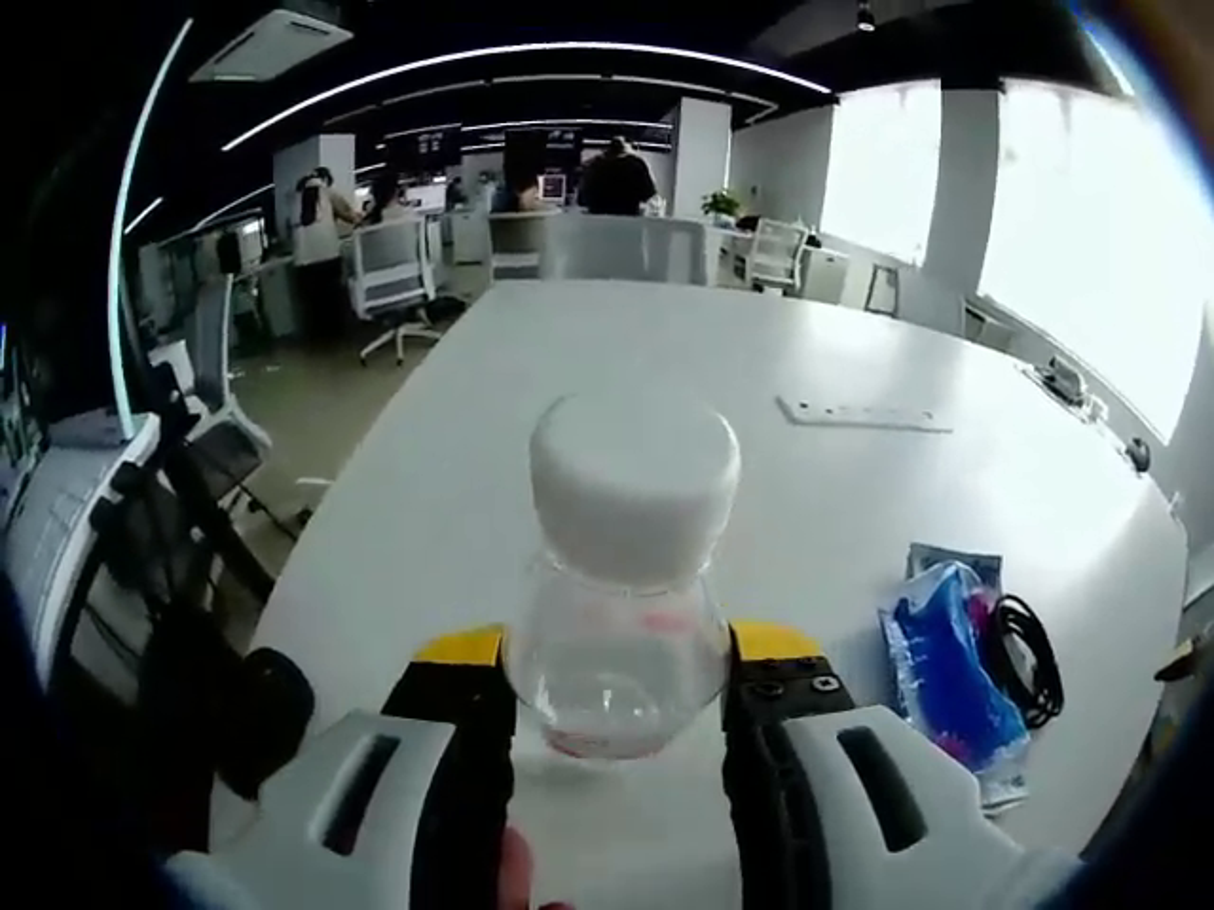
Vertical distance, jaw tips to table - 0.09 m
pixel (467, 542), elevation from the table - 0.00 m
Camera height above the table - 0.20 m
